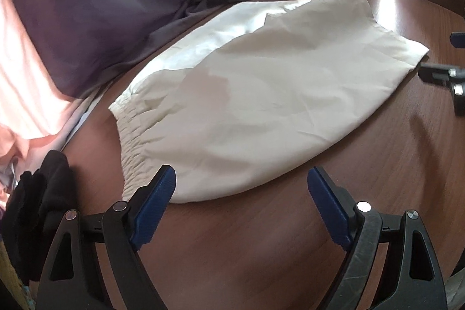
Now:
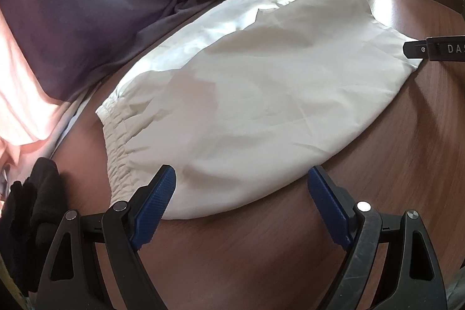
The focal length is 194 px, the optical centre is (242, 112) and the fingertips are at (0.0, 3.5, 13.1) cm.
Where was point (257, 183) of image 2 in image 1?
[264, 169]
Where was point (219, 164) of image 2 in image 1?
[231, 148]
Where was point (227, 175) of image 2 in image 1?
[238, 158]
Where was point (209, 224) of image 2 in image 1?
[220, 207]
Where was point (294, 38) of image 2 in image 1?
[299, 41]
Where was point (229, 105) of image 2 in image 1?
[240, 100]
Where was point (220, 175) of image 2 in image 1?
[231, 161]
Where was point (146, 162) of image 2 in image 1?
[161, 151]
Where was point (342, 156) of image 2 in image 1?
[342, 145]
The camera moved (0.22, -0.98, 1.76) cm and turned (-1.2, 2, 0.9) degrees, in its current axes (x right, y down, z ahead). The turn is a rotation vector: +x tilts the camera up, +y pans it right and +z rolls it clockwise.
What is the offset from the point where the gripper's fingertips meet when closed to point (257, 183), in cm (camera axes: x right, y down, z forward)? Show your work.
In image 1: (264, 169)
Lens distortion: too large to triangulate
Depth: about 13.2 cm
Right of the camera: about 1.1 cm
Down from the camera: about 5.1 cm
From the fingertips = (right, down, depth) - fingertips = (1.1, 5.1, 13.2) - (0.0, 3.5, 13.1) = (1.1, 1.6, 0.1) cm
Would closing now pinch that exact spot? maybe
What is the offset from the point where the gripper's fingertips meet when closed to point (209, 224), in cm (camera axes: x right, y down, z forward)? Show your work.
In image 1: (220, 207)
Lens distortion: too large to triangulate
Depth: about 13.7 cm
Right of the camera: about -2.6 cm
Down from the camera: about 9.1 cm
From the fingertips = (right, down, depth) - fingertips = (-2.6, 9.1, 13.7) - (0.0, 3.5, 13.1) = (-2.6, 5.6, 0.6) cm
Would closing now pinch that exact spot? no
